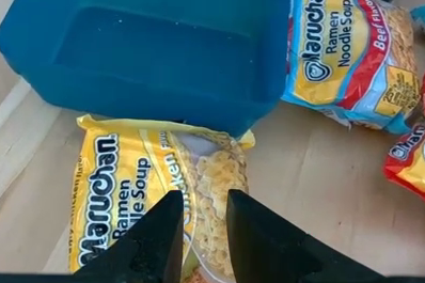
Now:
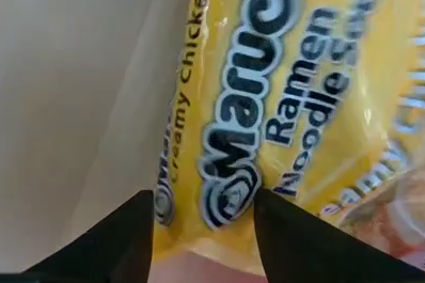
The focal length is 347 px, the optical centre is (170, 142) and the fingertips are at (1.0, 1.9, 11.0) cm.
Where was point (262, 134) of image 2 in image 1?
[110, 237]
